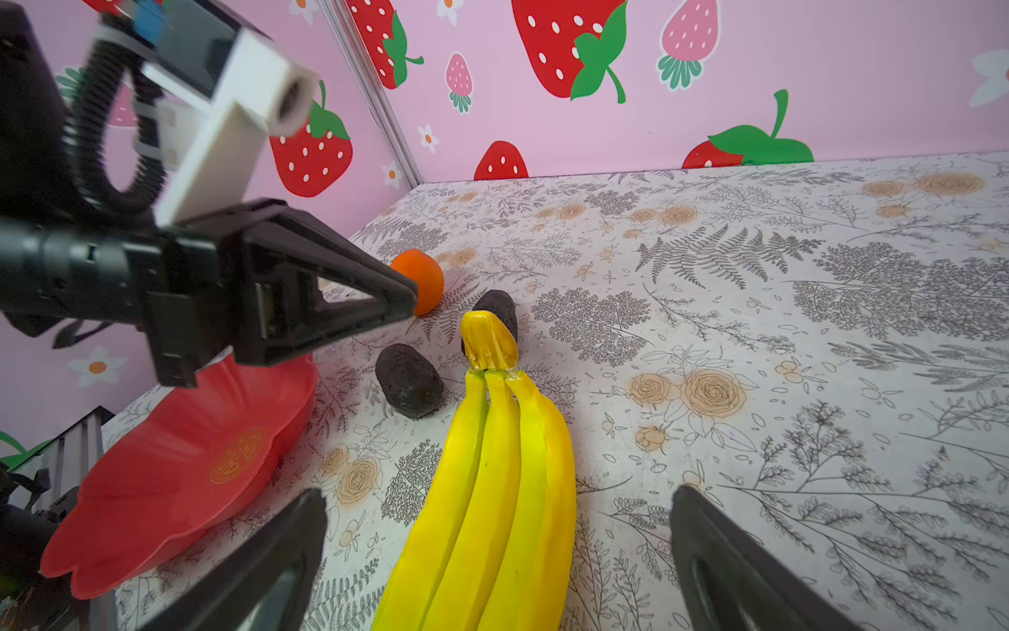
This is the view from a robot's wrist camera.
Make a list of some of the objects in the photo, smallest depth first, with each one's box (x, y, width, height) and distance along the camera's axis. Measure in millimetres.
1. yellow banana bunch: [372, 311, 204, 320], 193 mm
2. red plastic bowl: [40, 355, 278, 244], 396 mm

